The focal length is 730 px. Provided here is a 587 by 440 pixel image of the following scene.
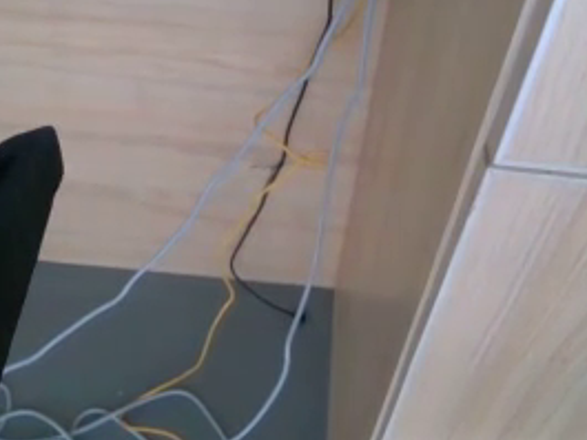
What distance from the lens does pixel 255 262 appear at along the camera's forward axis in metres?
1.258

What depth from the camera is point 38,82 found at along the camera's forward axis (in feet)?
3.325

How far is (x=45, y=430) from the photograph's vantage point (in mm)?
1132

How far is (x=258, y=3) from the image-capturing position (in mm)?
879

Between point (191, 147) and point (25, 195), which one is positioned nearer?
point (25, 195)

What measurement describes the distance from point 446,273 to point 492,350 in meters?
0.086

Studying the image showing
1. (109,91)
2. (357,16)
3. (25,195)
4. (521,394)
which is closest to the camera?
(25,195)

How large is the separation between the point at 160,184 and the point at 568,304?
2.670ft

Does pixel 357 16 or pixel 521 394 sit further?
pixel 357 16

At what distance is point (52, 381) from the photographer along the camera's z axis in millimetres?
1178

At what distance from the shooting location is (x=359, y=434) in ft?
2.302

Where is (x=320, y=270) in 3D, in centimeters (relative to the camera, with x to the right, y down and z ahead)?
(4.7, 8.7, 126.3)

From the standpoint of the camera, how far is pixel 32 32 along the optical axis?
0.948 meters

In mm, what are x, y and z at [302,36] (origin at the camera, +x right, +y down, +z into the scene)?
(12, -227, 907)

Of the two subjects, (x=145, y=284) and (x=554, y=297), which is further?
(x=145, y=284)

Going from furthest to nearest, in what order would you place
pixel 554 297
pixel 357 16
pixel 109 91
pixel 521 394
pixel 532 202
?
pixel 109 91
pixel 357 16
pixel 521 394
pixel 554 297
pixel 532 202

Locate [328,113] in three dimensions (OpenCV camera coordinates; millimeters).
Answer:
(49, -142, 992)

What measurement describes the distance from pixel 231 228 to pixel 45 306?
349mm

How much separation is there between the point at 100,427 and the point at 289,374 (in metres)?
0.299

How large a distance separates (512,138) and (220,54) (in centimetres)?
67.1

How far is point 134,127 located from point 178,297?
0.343m

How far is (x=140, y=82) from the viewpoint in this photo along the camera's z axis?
3.265ft

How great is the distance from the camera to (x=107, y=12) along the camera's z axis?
0.913 meters
